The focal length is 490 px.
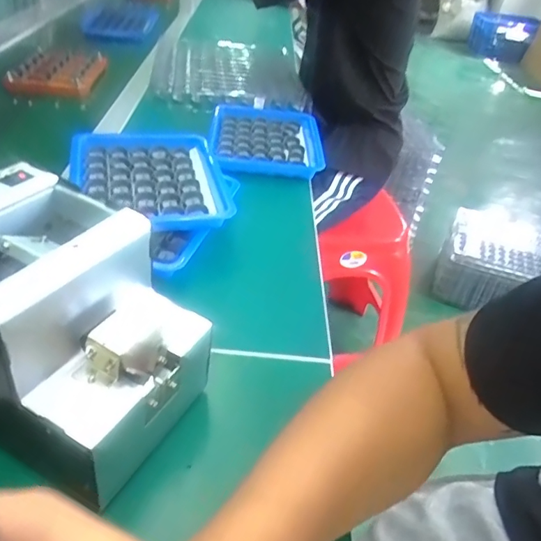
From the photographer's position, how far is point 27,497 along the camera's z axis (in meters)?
0.16

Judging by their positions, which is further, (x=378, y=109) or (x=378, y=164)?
(x=378, y=164)

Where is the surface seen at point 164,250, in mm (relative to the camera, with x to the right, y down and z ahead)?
(-115, -22, 540)

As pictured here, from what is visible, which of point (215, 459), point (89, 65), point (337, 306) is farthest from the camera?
point (337, 306)

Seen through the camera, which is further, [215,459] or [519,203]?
[519,203]

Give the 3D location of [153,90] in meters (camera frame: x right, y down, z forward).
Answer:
(-0.217, -0.334, 0.918)

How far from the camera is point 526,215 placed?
2.37 meters

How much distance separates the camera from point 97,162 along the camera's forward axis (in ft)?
2.06

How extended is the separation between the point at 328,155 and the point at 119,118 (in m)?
0.51

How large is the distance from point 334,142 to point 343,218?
19.9 cm

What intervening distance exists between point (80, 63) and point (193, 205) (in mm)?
644

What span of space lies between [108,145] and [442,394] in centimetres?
53.7

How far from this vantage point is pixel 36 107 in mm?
973

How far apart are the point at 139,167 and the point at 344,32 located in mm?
563

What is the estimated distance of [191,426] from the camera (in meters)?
0.38

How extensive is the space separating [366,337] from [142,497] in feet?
4.41

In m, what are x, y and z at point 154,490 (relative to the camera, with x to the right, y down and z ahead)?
(-0.078, 0.147, 0.330)

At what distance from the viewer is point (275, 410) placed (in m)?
0.42

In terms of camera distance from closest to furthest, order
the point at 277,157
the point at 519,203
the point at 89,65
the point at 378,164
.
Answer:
the point at 277,157, the point at 89,65, the point at 378,164, the point at 519,203

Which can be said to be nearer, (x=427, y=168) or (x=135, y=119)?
(x=135, y=119)

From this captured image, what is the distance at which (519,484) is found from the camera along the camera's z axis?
1.524 feet

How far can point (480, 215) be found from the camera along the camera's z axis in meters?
1.88

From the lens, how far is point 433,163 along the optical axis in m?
1.70
